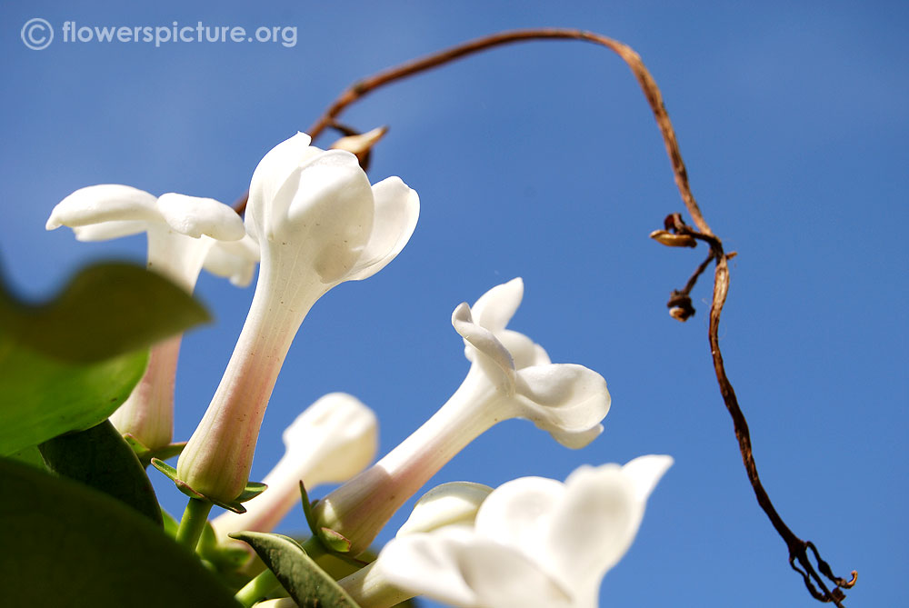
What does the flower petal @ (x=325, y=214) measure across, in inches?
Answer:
0.5 inches.
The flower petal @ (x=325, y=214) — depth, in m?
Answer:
0.134 metres.
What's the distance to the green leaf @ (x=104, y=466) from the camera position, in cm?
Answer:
12.8 centimetres.
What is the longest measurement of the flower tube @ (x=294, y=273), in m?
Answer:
0.044 metres.
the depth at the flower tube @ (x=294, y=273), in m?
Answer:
0.139 metres.
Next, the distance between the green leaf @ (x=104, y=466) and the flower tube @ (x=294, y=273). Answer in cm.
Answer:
3.2 centimetres.
